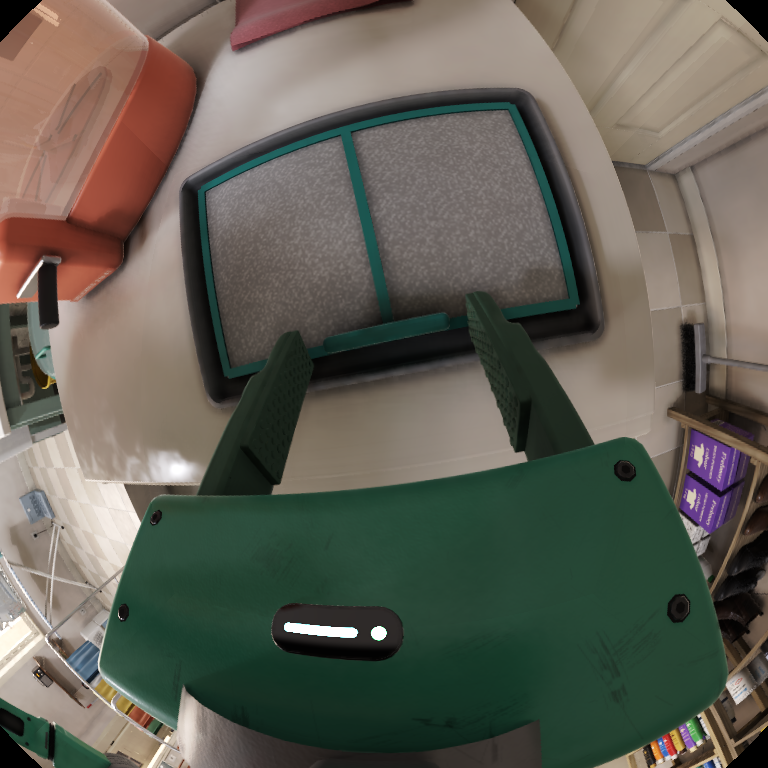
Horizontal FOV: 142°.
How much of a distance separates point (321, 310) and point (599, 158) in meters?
0.215

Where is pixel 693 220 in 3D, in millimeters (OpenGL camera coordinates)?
(1290, 682, -688)

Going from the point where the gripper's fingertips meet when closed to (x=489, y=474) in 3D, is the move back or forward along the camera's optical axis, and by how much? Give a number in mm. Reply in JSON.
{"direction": "back", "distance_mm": 97}

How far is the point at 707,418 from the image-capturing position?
72.9 cm

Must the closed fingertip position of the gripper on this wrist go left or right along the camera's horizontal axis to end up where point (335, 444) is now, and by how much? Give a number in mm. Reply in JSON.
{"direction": "left", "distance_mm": 31}

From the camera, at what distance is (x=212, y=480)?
2.97 inches

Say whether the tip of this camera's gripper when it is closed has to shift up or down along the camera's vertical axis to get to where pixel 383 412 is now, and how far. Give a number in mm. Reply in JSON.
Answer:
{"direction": "down", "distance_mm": 44}

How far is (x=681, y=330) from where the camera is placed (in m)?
0.817

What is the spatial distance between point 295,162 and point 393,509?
0.198 m

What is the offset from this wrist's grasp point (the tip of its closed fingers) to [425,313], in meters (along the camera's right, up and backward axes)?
(0.022, 0.010, -0.018)

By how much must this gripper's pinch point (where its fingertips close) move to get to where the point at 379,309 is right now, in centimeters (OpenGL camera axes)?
(-0.3, 1.3, -2.0)

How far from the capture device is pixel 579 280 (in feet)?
0.495

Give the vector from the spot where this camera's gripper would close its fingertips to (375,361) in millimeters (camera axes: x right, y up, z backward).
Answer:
(-5, -14, -32)

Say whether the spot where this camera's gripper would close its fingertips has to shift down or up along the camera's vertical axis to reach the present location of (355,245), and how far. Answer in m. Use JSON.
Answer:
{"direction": "up", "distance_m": 0.049}

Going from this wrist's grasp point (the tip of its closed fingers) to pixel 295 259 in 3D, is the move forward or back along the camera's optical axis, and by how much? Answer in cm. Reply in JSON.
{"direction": "forward", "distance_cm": 2.0}

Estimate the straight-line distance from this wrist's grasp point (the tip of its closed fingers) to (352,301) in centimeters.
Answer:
3.3

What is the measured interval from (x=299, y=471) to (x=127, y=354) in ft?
0.610

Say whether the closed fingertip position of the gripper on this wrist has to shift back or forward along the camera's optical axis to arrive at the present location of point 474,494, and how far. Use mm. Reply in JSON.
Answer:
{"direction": "back", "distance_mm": 99}

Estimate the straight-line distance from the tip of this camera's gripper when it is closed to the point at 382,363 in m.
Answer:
0.035

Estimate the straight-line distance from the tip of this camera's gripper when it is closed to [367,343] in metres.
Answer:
0.012
